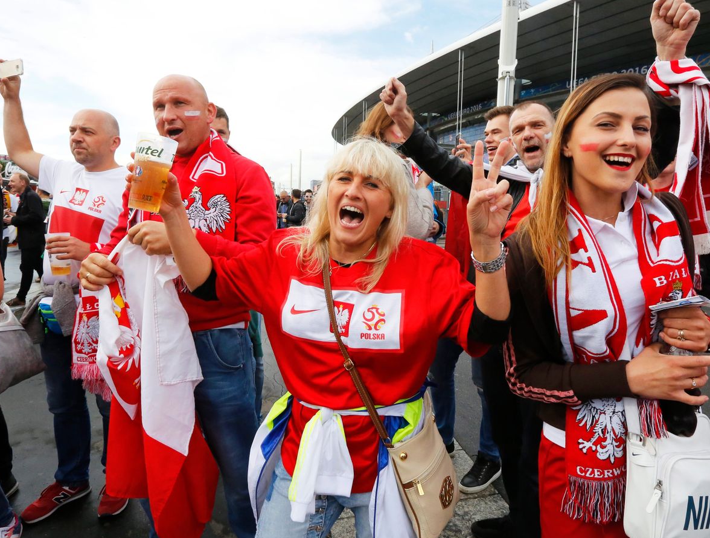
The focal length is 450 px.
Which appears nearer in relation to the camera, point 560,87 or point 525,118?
point 525,118

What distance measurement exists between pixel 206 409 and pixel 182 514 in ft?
1.43

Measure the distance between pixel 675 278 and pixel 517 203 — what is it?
0.92 metres

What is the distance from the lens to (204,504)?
1993 millimetres

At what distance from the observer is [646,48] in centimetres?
1674

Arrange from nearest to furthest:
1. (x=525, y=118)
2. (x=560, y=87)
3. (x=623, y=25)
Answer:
(x=525, y=118) < (x=623, y=25) < (x=560, y=87)

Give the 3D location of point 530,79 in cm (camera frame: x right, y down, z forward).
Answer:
(830, -893, 2129)

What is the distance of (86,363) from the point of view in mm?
2254

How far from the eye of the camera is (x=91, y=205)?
8.27 feet

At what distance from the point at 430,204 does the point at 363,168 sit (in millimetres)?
1316

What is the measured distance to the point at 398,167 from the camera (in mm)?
1680

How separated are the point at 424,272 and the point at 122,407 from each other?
1.40 metres

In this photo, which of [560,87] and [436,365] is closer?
[436,365]

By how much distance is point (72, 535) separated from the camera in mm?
2478

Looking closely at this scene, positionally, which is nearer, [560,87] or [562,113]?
[562,113]

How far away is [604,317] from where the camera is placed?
1.30 meters

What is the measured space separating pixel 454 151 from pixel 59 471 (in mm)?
3201

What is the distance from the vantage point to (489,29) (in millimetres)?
17217

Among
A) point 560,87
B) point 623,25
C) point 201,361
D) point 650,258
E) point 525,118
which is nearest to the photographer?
point 650,258

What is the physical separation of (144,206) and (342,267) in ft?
2.36

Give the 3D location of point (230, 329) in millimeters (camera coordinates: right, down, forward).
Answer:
(-571, 278, 2093)

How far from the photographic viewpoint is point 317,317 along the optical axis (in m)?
1.53

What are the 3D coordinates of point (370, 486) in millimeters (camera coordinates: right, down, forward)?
(52, 727, 1503)
